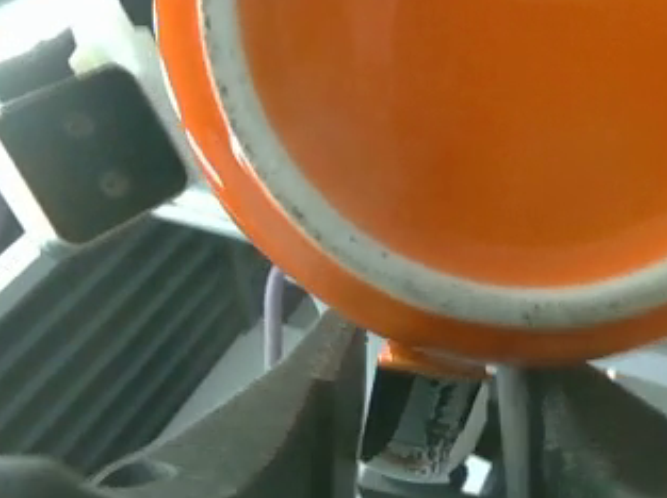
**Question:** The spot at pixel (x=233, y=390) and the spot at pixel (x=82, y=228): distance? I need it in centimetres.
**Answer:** 310.1

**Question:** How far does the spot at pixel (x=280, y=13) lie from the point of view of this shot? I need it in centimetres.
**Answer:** 10.0

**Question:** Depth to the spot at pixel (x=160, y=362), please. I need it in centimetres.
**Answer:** 313.8

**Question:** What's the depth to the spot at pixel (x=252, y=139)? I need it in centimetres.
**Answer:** 9.9

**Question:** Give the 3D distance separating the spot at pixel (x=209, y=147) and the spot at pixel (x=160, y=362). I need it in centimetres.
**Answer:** 312.3

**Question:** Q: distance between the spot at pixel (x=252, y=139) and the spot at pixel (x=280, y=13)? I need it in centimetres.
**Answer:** 1.6

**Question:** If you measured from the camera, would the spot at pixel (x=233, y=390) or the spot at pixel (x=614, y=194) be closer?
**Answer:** spot at pixel (x=614, y=194)

